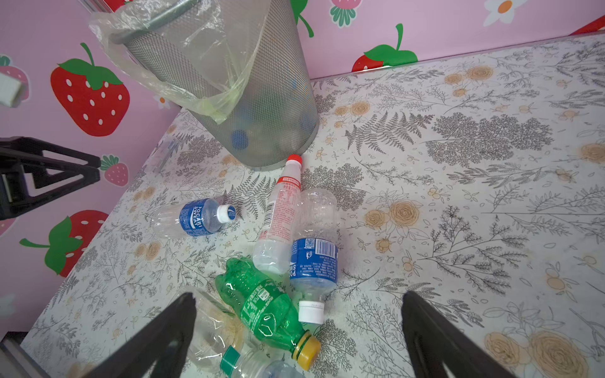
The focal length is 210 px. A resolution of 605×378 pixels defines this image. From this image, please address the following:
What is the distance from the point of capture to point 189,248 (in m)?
0.42

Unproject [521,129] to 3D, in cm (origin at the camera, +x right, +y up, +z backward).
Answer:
(33.1, 7.6, -31.4)

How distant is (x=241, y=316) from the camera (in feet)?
0.87

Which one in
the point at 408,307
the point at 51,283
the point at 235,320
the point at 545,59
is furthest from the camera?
the point at 51,283

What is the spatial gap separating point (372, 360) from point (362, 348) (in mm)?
13

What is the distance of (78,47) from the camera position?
563 mm

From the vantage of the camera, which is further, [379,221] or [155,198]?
[155,198]

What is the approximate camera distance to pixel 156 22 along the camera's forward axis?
0.21 m

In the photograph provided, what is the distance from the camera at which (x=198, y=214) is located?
1.226ft

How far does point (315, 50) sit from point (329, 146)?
267 millimetres

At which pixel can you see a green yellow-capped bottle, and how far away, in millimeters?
(262, 304), 256 millimeters

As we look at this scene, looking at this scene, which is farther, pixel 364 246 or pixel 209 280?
pixel 209 280

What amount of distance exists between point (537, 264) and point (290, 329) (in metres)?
0.29

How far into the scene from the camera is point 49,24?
515 millimetres

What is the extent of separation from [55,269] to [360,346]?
2.469 ft

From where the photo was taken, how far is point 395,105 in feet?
1.39

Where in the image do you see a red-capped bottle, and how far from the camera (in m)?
(278,215), 0.317 m

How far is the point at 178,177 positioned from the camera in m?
0.56

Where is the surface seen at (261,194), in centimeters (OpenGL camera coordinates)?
(-7.6, -2.0, -42.9)
